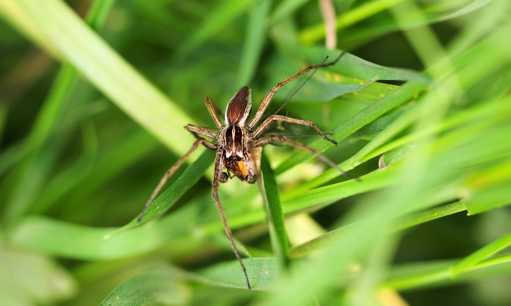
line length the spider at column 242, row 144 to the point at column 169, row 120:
1 cm
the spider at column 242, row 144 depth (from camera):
5 cm
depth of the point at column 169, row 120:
5 cm
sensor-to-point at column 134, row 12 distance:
7 cm
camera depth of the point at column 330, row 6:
5 cm
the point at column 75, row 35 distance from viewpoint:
5 cm
